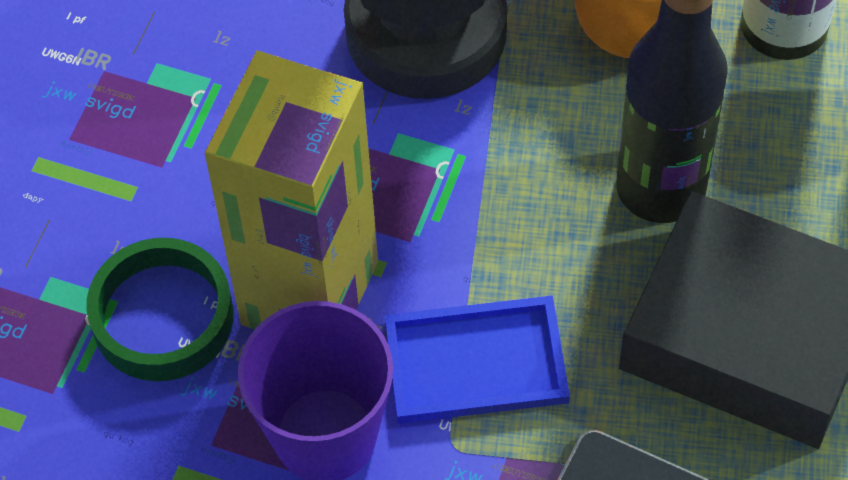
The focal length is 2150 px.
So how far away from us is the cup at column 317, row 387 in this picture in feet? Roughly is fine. around 4 feet
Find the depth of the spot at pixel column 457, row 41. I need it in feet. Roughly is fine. around 5 feet
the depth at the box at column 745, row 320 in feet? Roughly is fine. around 4 feet
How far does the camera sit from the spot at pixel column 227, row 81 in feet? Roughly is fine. around 5 feet
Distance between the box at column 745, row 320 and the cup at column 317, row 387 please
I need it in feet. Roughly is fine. around 1 foot
